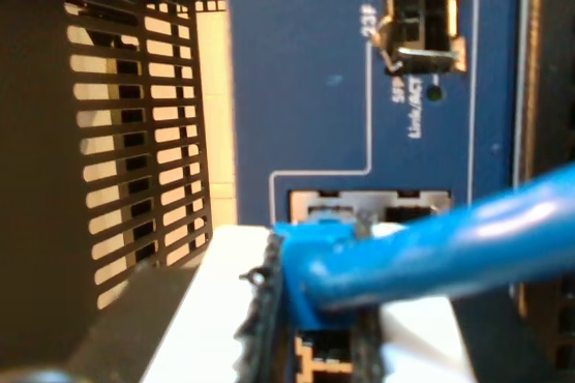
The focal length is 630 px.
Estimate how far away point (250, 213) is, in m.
0.103
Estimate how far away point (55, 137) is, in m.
0.303
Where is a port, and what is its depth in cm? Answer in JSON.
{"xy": [391, 206], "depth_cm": 9.9}
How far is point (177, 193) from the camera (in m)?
0.447
